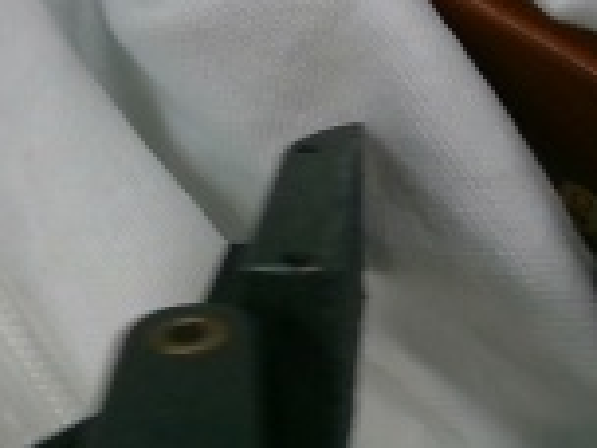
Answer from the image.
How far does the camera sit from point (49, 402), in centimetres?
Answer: 10.7 centimetres
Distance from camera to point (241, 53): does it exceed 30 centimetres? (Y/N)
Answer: N
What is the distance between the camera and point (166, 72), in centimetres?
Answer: 11.5 centimetres
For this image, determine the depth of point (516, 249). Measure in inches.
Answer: 3.5 inches
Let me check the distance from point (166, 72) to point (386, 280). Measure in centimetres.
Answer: 4.0 centimetres
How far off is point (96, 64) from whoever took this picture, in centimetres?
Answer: 12.7 centimetres
